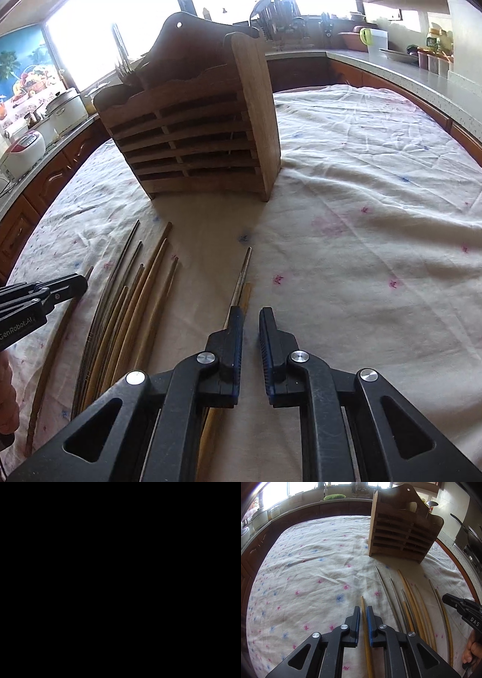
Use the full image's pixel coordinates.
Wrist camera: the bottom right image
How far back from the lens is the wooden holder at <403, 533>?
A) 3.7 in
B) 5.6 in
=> B) 5.6 in
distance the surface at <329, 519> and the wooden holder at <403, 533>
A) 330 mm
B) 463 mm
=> A) 330 mm
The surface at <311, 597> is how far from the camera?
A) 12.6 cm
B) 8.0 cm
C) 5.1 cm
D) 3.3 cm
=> A) 12.6 cm
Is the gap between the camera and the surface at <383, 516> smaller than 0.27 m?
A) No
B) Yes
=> B) Yes
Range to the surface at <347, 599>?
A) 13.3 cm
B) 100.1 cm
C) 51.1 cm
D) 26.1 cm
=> A) 13.3 cm
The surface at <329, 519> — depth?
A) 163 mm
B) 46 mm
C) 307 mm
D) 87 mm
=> C) 307 mm
